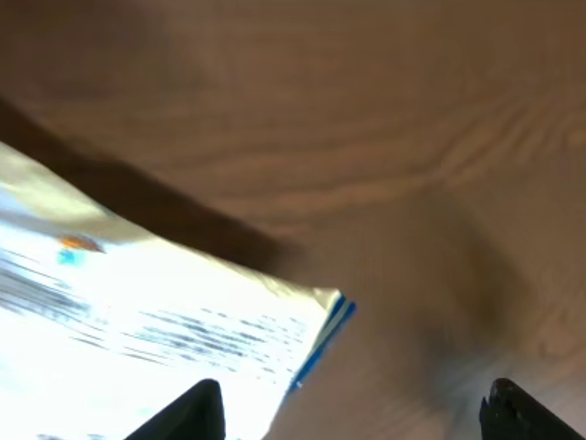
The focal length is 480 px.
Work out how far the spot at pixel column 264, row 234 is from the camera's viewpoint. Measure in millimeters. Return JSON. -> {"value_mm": 298}
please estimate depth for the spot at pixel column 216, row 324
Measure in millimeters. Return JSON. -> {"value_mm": 210}
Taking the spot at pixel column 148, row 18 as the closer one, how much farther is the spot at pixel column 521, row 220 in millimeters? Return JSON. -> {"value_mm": 201}
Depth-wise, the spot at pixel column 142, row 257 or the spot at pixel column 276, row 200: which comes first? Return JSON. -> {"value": "spot at pixel column 142, row 257"}
